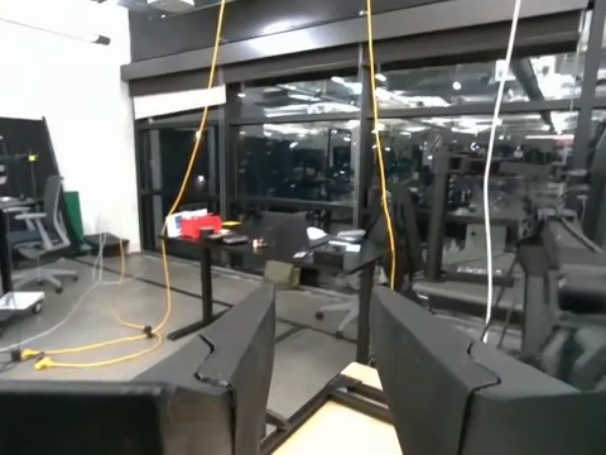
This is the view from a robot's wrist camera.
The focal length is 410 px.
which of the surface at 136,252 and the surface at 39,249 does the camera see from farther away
The surface at 136,252
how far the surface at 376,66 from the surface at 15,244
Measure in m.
3.57 meters
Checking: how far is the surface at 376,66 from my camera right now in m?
3.48 meters
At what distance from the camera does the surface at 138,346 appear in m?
2.81 meters
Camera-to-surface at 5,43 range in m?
4.29 meters
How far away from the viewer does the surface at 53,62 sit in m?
4.56 meters
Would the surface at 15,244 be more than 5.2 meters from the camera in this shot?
No
